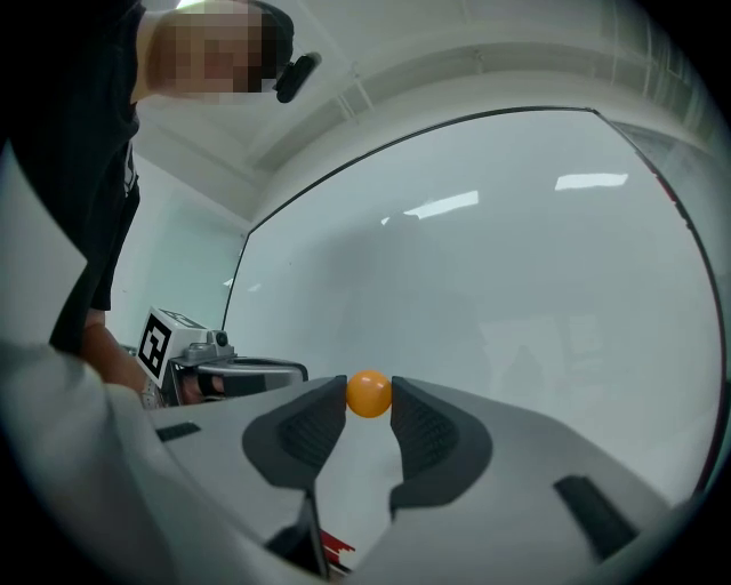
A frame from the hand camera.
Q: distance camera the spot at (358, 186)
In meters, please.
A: 0.334 m
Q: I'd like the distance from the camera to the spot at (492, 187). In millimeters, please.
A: 188 mm
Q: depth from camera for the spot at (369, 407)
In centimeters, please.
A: 9.6 cm
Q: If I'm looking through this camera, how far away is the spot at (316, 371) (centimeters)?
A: 25.0 cm
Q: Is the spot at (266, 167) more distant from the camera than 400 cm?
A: no
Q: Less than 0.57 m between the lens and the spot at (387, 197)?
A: yes
